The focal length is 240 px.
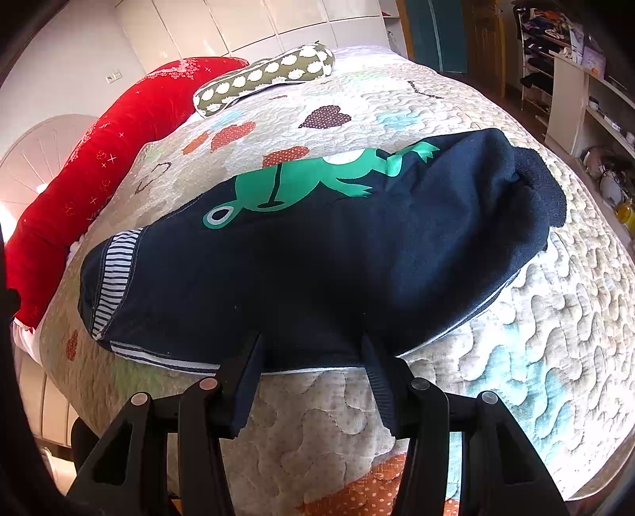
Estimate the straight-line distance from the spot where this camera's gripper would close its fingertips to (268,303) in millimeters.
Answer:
34

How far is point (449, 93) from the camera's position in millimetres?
241

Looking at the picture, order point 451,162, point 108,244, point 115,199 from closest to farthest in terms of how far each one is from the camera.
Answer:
point 451,162 < point 108,244 < point 115,199

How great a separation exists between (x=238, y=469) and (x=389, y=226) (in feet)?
0.544

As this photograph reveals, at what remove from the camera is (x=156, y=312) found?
0.509 feet

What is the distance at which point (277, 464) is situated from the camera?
3.77 inches

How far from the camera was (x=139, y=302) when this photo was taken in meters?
0.166

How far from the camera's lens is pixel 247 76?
46.7 cm

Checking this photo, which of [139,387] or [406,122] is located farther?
[406,122]

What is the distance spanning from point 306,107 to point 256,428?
0.407 metres

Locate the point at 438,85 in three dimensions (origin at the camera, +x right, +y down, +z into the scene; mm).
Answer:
(203, -305, 267)

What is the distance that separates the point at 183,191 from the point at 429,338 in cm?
32.4

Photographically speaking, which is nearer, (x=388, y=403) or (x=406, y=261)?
(x=388, y=403)

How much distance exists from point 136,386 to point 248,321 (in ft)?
0.402

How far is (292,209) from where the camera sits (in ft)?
0.555

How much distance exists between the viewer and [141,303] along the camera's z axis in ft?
0.539

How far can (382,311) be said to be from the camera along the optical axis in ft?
0.391

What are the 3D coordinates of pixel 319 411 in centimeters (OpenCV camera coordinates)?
(0.3, 6.8, 10.7)

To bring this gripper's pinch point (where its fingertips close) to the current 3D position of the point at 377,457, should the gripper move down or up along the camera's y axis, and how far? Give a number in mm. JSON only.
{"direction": "down", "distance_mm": 49}

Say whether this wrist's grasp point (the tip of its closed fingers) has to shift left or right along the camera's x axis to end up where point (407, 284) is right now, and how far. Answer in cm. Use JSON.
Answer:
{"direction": "right", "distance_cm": 4.8}

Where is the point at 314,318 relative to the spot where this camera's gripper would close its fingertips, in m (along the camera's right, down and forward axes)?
(0.000, -0.013, -0.003)

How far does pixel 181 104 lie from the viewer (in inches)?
24.99

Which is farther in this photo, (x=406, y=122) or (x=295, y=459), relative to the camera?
(x=406, y=122)

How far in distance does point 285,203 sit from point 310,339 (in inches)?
4.04

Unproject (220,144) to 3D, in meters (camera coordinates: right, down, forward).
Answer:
(-0.150, -0.210, 0.337)

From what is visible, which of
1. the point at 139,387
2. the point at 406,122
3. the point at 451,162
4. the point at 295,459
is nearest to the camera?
the point at 295,459

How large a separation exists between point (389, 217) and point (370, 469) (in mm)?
139
